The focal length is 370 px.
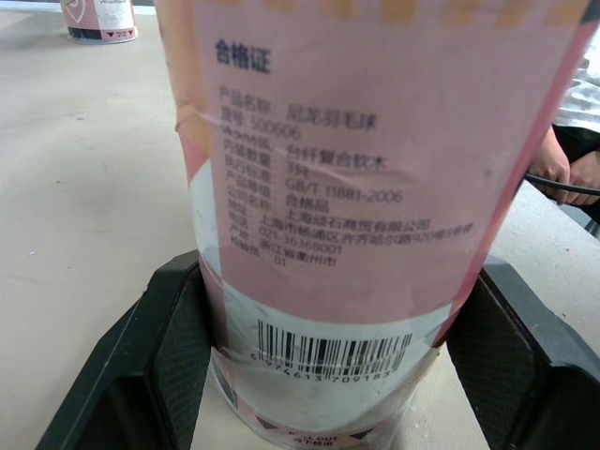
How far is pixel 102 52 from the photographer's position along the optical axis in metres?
0.384

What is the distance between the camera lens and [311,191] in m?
0.052

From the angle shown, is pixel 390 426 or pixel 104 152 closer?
pixel 390 426

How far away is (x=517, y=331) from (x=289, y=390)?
43 millimetres

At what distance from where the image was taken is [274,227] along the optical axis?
2.17 inches

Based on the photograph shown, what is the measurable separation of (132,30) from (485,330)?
1.632 ft

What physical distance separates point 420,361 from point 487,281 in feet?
0.067

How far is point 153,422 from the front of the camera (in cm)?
6.0

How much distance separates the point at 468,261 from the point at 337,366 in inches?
1.13

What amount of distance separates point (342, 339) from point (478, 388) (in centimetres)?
3.2

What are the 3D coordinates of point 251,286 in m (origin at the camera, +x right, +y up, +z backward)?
(-0.008, -0.010, -0.061)

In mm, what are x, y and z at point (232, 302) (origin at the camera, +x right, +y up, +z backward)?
(-13, -14, -66)

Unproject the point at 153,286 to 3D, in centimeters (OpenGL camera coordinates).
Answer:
(-2.8, -1.2, -6.9)

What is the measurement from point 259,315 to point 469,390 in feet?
0.156

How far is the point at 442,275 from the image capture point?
5.9 centimetres

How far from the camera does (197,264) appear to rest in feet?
0.250

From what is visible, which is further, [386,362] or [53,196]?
[53,196]

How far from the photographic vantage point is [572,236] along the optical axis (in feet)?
0.556

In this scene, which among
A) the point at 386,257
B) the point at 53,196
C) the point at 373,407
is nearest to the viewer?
the point at 386,257

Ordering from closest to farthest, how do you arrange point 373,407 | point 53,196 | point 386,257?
point 386,257, point 373,407, point 53,196

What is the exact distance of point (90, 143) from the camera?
20.8 centimetres

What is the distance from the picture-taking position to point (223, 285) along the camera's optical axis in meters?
0.066

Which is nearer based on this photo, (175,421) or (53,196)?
(175,421)
